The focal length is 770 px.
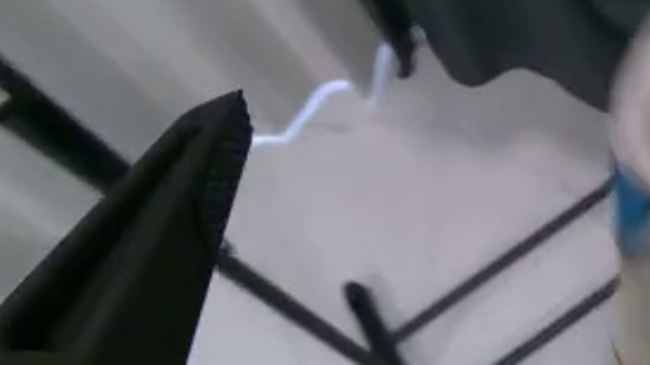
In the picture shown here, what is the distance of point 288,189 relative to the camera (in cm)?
149.3

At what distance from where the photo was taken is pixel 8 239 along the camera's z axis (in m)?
1.554

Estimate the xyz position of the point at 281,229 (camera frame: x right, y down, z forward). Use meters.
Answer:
(-0.069, 0.086, 1.449)

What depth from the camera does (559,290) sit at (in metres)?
1.118

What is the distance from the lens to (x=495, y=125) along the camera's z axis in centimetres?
133.7

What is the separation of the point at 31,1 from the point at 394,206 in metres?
0.659

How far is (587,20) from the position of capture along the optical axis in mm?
753

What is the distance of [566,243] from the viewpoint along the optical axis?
1.152 metres

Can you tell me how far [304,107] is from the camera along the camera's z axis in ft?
5.128

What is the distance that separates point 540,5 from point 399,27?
192mm

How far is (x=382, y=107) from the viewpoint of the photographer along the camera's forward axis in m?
1.489

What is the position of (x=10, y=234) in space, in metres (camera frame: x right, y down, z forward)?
(-0.561, 0.092, 1.546)

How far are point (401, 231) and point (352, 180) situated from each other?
165 mm

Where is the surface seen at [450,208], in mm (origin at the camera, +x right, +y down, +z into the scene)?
(220, 45, 1293)

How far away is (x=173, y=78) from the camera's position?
1435 millimetres

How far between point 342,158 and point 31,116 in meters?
0.858
